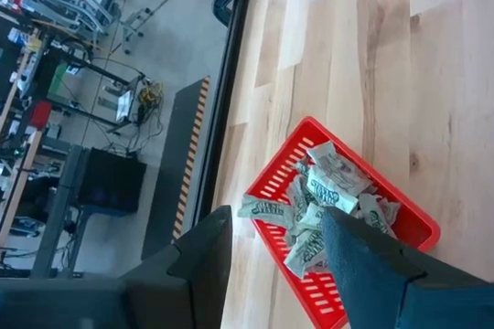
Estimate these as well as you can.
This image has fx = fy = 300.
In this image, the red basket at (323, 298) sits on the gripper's right.
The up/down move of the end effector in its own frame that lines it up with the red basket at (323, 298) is 13 centimeters down.
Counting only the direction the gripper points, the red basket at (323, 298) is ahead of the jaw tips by 9 centimeters.
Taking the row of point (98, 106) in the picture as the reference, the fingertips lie below it.
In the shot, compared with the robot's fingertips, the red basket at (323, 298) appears lower.
